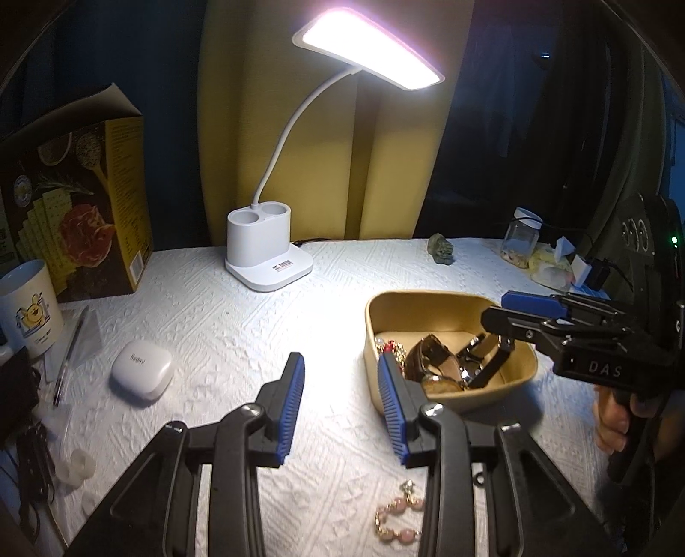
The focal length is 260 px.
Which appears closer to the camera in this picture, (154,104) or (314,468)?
(314,468)

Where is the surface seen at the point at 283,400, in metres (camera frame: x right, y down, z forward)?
(-0.019, 0.038, 0.085)

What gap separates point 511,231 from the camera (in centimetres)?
44.7

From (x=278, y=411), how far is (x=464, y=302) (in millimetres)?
243

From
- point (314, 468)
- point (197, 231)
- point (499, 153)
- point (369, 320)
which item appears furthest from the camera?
point (499, 153)

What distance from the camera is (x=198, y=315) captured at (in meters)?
0.256

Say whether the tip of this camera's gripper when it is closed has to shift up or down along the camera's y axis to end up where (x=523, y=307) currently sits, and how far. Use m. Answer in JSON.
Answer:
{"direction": "up", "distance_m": 0.022}

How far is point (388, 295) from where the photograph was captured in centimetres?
24.5

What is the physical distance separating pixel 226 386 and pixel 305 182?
0.292 m

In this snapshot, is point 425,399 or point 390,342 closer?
point 425,399

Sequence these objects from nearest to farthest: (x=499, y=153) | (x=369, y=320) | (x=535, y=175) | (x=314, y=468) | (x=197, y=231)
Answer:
1. (x=314, y=468)
2. (x=369, y=320)
3. (x=197, y=231)
4. (x=499, y=153)
5. (x=535, y=175)

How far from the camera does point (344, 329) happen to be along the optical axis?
276 mm

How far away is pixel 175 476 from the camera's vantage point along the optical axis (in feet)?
0.152

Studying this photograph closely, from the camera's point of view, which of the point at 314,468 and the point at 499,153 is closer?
the point at 314,468

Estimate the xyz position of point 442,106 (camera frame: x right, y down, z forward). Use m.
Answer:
(0.153, -0.273, 0.294)

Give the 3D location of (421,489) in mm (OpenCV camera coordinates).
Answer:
(62, 147, 149)

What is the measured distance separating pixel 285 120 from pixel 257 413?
1.098 feet

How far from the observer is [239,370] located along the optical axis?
215 mm

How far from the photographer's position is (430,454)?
0.064 m

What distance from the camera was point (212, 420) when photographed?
0.562 feet

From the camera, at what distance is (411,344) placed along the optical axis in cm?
26.0

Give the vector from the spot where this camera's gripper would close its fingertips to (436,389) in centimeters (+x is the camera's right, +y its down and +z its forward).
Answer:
(7.0, 3.5, 4.0)

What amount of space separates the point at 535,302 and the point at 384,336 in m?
0.151

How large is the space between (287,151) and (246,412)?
0.335m

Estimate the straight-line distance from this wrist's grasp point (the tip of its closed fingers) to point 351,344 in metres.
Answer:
0.131

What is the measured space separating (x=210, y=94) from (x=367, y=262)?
0.343 m

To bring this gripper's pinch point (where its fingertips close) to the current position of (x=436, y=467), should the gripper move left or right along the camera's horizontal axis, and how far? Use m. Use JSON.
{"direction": "right", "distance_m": 0.026}
